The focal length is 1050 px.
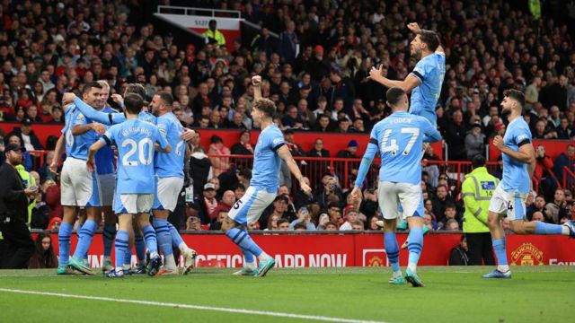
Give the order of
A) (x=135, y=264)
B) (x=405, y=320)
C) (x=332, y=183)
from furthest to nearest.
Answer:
1. (x=332, y=183)
2. (x=135, y=264)
3. (x=405, y=320)

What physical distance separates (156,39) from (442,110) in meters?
7.30

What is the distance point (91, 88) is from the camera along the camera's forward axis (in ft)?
43.3

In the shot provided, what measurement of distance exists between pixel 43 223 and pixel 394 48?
1422 cm

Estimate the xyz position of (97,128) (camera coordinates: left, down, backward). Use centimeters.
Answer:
(232, -40, -1284)

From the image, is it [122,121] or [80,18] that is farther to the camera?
[80,18]

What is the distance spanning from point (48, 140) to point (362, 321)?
13.4m

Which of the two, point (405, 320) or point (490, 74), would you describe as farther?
point (490, 74)

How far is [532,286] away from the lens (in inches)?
478

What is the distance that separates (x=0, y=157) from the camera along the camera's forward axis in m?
18.4

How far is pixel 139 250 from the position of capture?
46.3 feet

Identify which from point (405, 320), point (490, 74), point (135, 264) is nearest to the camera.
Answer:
point (405, 320)

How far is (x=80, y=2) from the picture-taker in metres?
26.0

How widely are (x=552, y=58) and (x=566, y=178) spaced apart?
827cm

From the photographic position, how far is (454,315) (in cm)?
865

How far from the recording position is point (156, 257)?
12750 mm

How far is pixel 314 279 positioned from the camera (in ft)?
42.7

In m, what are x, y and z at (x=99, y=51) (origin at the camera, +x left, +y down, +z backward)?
(4.28, -2.50, -23.92)

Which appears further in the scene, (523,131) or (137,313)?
(523,131)

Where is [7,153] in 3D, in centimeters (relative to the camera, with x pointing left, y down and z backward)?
(434, -12, -1631)

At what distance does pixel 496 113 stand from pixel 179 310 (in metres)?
19.7

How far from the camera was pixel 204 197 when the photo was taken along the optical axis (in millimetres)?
20156

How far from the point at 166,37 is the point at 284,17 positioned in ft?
12.6
